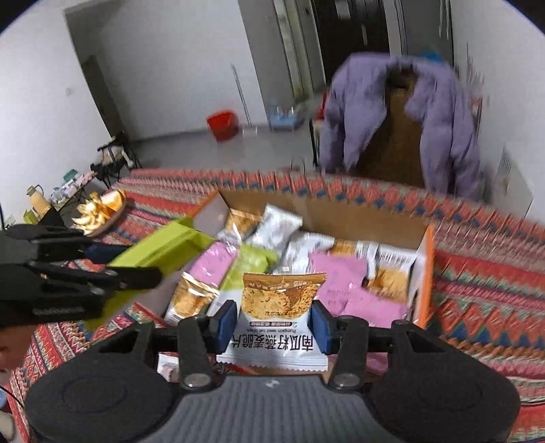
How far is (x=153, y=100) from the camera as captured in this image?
286.1 cm

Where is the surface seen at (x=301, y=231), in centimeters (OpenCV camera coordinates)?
(4.0, -2.3, 37.9)

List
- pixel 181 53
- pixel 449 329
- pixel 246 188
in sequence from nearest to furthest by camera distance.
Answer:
pixel 449 329 → pixel 246 188 → pixel 181 53

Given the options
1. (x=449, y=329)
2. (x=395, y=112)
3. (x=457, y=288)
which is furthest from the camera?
(x=395, y=112)

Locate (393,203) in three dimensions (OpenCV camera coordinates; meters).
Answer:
(0.203, -0.073, 0.397)

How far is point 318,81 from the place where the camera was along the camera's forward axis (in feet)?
11.912

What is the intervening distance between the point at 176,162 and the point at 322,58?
3149 millimetres

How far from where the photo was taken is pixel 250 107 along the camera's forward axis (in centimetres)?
252.7

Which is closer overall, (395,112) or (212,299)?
(212,299)

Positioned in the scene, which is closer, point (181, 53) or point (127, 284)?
point (127, 284)

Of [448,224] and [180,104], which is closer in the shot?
[448,224]

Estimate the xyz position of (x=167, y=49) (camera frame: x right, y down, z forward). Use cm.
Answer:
(-128.3, -237.2, 216.2)

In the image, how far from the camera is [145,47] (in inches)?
85.82

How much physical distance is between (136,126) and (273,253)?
4275 millimetres

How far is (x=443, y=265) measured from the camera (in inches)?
11.59

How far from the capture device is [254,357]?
11.4 centimetres

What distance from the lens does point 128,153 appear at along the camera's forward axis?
6.529 ft

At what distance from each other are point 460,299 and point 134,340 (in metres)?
0.340

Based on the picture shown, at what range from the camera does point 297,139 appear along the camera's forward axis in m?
2.342

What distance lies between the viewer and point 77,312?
0.111m

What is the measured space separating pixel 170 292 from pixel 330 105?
1005 millimetres

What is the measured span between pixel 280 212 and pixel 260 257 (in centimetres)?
7.6

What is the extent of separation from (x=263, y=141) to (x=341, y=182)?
7.264 ft
